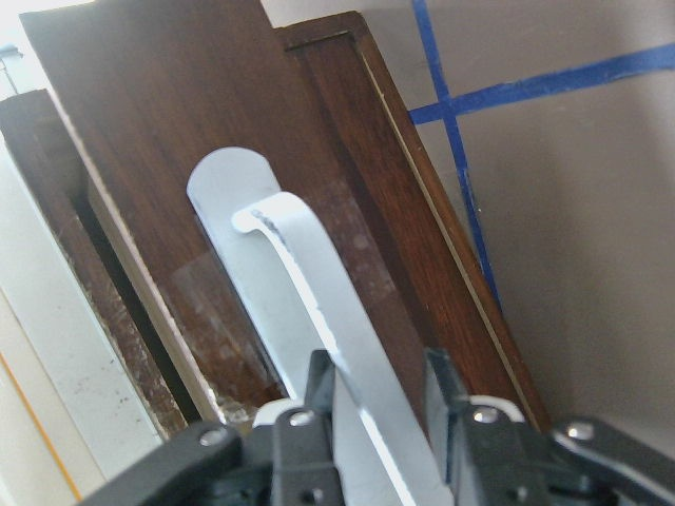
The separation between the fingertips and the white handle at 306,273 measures five centimetres.
